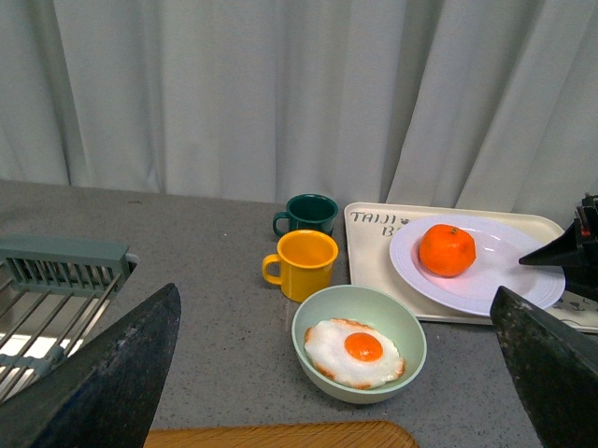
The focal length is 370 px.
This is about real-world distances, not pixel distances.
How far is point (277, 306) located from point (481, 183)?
42.5 centimetres

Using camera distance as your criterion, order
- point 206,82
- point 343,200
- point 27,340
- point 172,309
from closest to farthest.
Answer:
1. point 172,309
2. point 27,340
3. point 206,82
4. point 343,200

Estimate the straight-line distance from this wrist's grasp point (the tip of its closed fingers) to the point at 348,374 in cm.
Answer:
29.4

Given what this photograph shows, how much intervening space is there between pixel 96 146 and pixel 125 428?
69.1 centimetres

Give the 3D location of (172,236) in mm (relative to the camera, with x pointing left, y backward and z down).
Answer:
(203, -599, 12)

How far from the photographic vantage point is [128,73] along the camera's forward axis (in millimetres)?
588

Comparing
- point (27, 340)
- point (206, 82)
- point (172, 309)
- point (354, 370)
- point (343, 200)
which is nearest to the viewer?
point (172, 309)

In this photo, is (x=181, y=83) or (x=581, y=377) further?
(x=181, y=83)

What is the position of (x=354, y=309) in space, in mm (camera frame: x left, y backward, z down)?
(-65, -432, 93)

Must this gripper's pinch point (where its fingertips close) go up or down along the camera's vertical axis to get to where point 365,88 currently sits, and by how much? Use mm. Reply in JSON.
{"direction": "up", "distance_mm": 234}

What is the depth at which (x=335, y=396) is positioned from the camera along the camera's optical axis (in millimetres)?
342

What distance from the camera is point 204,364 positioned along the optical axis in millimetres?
398

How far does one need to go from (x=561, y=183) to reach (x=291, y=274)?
0.510m

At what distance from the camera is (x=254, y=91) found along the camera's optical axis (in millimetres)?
584

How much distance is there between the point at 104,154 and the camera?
2.186 ft

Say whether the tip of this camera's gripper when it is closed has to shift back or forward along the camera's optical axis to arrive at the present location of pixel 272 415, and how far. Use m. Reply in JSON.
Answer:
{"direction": "forward", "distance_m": 0.252}

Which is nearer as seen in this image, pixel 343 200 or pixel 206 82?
pixel 206 82

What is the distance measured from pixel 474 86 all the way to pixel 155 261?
1.801 ft

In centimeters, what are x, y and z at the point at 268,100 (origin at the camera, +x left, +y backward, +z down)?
(4.7, -59.0, -20.5)

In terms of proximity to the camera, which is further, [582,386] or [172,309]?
[172,309]

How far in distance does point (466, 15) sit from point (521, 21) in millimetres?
86

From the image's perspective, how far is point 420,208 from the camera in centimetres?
68.3

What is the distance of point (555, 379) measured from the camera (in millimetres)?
77

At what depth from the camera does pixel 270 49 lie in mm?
547

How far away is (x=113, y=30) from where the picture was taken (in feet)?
1.808

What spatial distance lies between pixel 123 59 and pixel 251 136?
0.747ft

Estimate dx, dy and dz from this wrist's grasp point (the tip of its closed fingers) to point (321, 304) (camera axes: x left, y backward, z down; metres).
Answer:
(-0.016, -0.318, 0.066)
